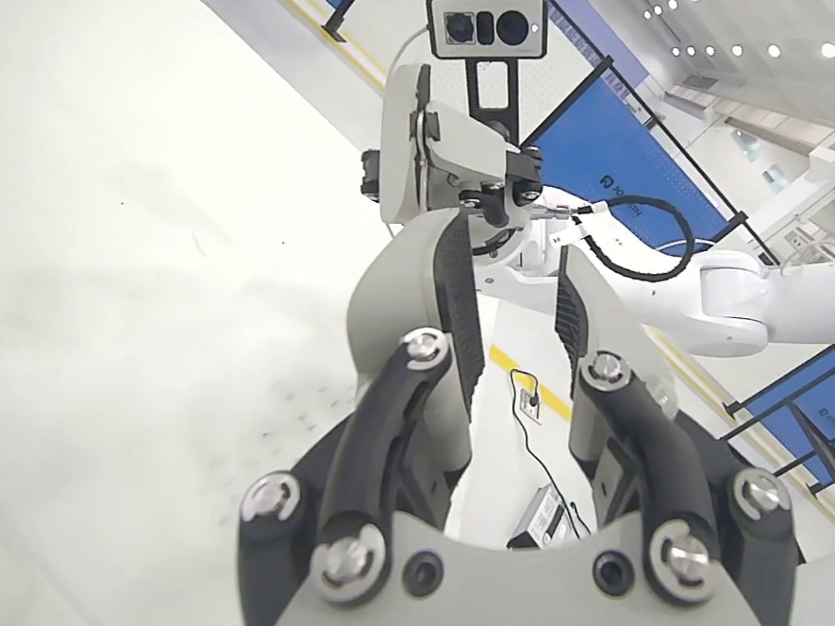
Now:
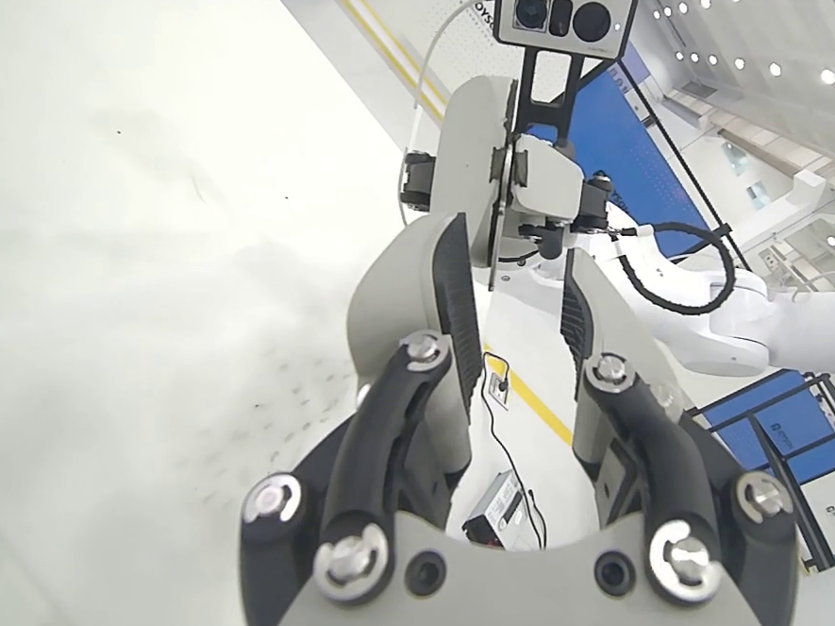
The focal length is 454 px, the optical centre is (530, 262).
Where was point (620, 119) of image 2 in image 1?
[620, 125]
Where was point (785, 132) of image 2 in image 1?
[794, 112]
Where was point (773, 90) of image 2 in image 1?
[775, 71]
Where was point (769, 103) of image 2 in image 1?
[773, 85]
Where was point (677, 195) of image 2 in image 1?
[687, 190]
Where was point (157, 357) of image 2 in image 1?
[172, 398]
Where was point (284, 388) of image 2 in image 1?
[292, 416]
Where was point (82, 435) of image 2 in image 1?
[110, 471]
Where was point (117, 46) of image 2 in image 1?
[117, 128]
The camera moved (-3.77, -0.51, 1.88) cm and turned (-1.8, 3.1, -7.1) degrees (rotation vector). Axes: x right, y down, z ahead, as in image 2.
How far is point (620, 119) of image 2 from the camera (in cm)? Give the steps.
Match in image 1: (620, 125)
Lens distortion: small
Without the rotation = (620, 125) rotated by (1.8, -3.1, 7.1) degrees = (613, 122)
Disparity in x = 613 - 620 = -7 px, too small to triangulate
Estimated depth: about 302.8 cm
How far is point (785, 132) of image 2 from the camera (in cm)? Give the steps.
Match in image 1: (794, 112)
Lens distortion: small
Without the rotation = (794, 112) rotated by (1.8, -3.1, 7.1) degrees = (781, 133)
Disparity in x = 781 - 785 = -4 px, too small to triangulate
Estimated depth: about 647.2 cm
